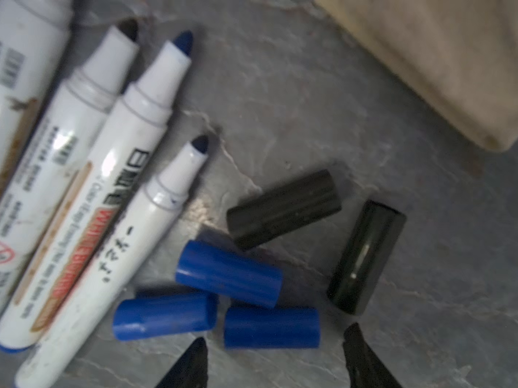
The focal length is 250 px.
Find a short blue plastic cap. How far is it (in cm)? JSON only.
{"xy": [271, 327], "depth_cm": 8.6}
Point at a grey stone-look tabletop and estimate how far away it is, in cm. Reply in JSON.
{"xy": [455, 303], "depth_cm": 9.4}
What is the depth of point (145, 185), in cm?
7.4
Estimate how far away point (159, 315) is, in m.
0.085
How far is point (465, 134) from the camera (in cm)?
7.4
